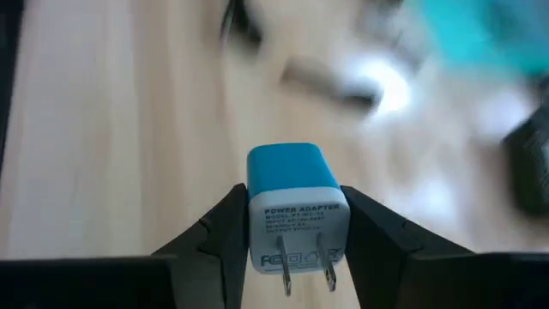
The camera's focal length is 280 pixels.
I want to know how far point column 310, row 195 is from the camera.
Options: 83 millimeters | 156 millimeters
83 millimeters
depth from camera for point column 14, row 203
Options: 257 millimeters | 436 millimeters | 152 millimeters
152 millimeters
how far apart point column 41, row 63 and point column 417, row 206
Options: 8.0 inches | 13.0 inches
13.0 inches
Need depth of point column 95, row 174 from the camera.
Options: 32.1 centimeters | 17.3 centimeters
17.3 centimeters
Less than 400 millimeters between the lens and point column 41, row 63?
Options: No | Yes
Yes
